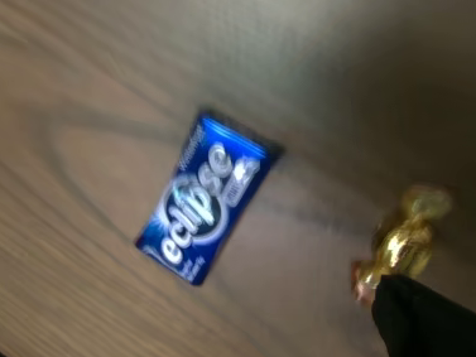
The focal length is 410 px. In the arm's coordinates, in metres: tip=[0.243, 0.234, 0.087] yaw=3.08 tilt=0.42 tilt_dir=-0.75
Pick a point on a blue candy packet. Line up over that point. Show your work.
Blue candy packet: pixel (205, 197)
Spot straight below the gripper: (252, 180)
Error right in the image ≈ -0.020 m
Error up in the image ≈ -0.010 m
Image right, in the arm's axes = (cos(yaw), sin(yaw)) = (cos(3.08), sin(3.08)) = (-0.998, 0.062)
Image up, in the arm's axes = (-sin(yaw), cos(yaw)) = (-0.062, -0.998)
Move = error right × image right + error up × image up = -0.020 × (-0.998, 0.062) + (-0.010) × (-0.062, -0.998) = (0.021, 0.009) m
Target = tip + move = (0.243, 0.234) + (0.021, 0.009) = (0.264, 0.243) m
Length of the move = √(0.021² + 0.009²) = 0.023 m
Lined up before the move (within 0.02 m)? 0.023 ≥ 0.02, so no
